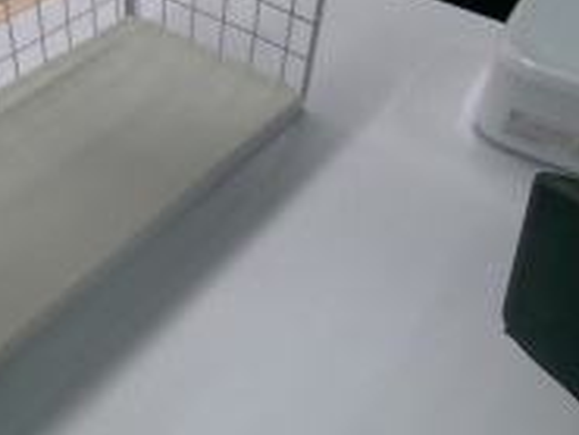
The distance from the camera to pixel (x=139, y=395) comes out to 11.7 inches.
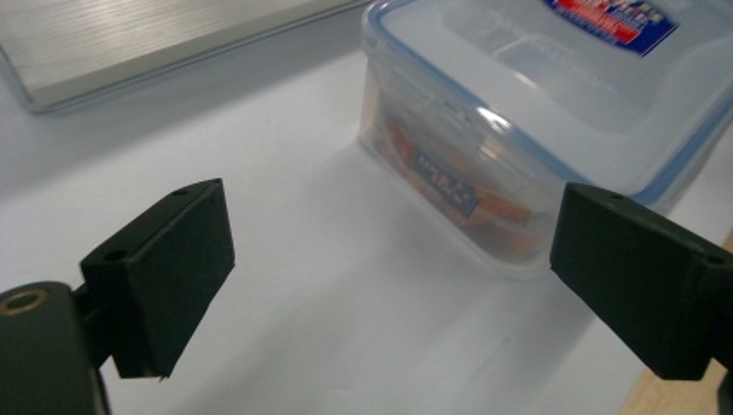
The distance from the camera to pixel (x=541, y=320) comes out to 6.2 inches.
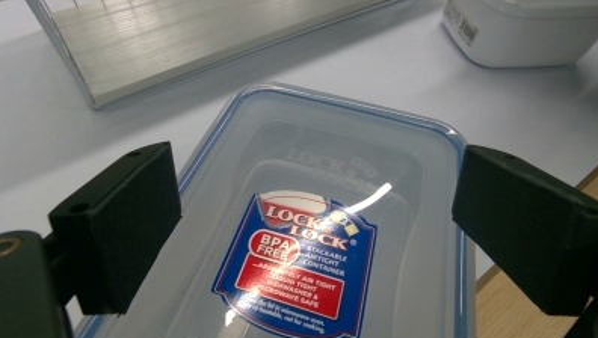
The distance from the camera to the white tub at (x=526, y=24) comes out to 10.9 inches.
